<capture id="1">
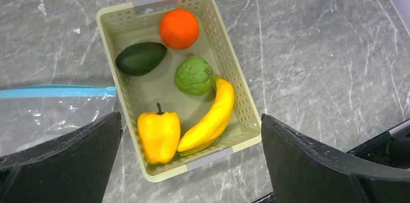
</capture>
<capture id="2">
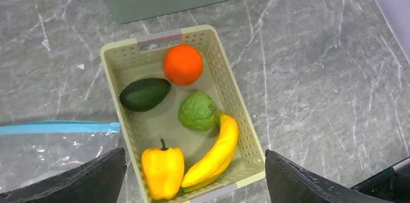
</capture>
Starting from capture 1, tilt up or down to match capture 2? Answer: Up
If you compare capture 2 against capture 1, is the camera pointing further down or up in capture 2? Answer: Up
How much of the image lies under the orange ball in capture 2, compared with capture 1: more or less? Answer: Less
